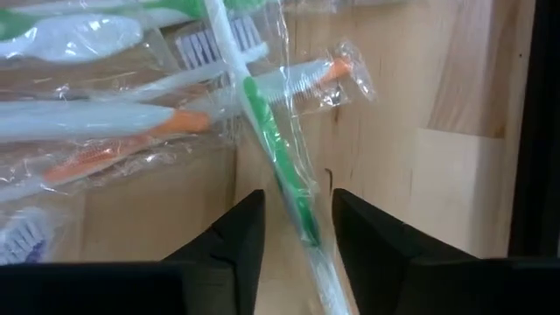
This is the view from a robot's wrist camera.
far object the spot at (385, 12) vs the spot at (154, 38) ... The spot at (385, 12).
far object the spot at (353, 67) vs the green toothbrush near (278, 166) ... The spot at (353, 67).
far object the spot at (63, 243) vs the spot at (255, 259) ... The spot at (63, 243).
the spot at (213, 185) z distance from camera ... 4.4 inches.
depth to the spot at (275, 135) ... 3.7 inches.
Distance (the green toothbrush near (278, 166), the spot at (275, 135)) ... 0.4 inches.
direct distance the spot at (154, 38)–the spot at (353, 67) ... 3.0 inches.
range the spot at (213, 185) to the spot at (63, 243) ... 2.3 inches.
